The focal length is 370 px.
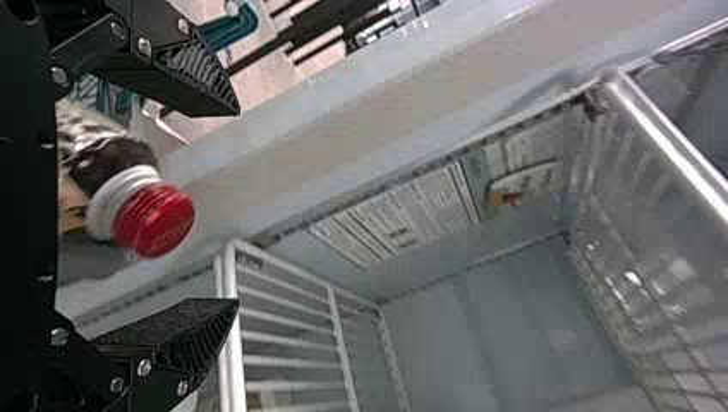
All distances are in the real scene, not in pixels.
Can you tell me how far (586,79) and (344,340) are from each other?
1.038 ft

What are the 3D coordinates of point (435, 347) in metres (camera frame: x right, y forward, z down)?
(0.092, 0.522, 0.201)

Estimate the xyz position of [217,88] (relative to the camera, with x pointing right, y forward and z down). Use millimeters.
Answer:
(-60, 145, -45)

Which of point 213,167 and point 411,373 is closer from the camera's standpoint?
point 213,167

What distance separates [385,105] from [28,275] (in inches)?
7.82

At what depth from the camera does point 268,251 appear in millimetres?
333

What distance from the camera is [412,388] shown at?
1.679ft

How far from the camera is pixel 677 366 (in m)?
0.315

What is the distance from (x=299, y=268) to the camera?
0.363 meters

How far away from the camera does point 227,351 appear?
0.234 metres

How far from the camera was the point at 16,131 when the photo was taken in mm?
77

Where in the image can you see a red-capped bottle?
(155,220)

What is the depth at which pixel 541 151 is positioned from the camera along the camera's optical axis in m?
0.314

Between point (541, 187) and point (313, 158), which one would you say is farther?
point (541, 187)

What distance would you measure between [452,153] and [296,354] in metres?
0.209

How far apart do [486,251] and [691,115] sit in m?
0.250

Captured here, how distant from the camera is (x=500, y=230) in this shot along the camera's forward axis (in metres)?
0.440

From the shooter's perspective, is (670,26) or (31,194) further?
(670,26)
